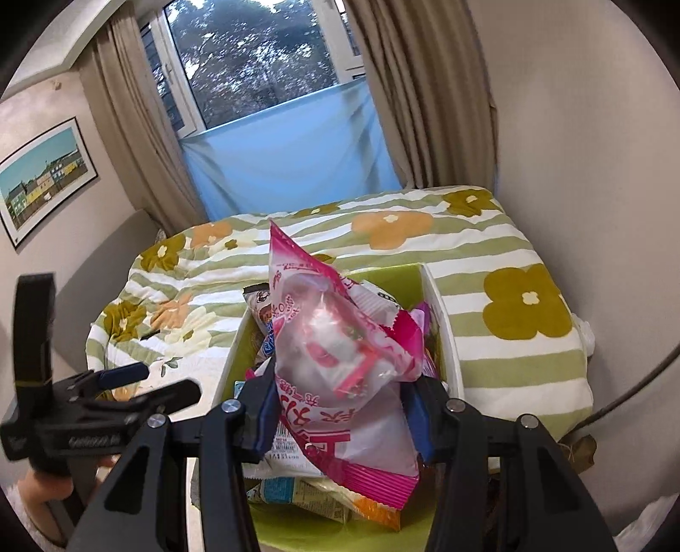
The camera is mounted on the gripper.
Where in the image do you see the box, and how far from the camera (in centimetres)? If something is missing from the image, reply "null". (442,323), 21.3 cm
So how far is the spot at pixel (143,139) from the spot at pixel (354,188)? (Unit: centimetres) 122.9
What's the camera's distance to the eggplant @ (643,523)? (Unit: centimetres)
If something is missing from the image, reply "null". null
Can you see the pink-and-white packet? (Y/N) Y
